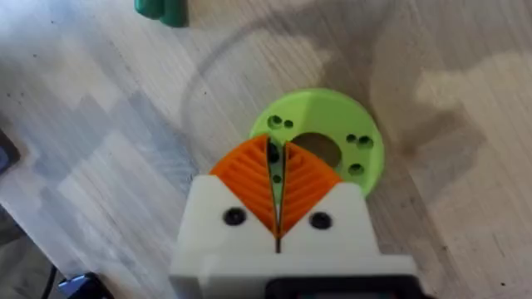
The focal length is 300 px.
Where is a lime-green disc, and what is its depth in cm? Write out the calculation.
Location: (320, 142)
Edge pixels: (273, 103), (383, 159)
Size in pixels = sqrt((383 - 273)^2 + (159 - 103)^2) = 123 px
Real size: about 7.7 cm
Depth = focal length * real size / size in pixels = 300 * 7.7 / 123 = 18.8 cm
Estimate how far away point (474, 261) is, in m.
0.219
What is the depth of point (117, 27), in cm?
21.4
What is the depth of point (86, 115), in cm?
24.6
